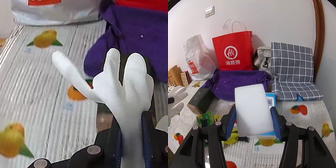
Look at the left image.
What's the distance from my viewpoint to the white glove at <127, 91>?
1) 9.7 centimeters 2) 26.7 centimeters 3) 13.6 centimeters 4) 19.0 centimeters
3) 13.6 centimeters
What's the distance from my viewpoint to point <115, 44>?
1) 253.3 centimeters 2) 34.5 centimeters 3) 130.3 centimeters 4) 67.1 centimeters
2) 34.5 centimeters
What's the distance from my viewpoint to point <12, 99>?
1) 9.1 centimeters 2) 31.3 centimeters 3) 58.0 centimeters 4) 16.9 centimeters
2) 31.3 centimeters
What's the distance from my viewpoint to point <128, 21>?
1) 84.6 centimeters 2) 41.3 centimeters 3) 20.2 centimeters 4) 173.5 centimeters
2) 41.3 centimeters
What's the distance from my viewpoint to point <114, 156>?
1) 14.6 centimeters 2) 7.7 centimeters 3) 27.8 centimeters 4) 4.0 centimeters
2) 7.7 centimeters
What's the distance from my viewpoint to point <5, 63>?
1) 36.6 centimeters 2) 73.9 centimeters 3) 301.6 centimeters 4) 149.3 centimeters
1) 36.6 centimeters
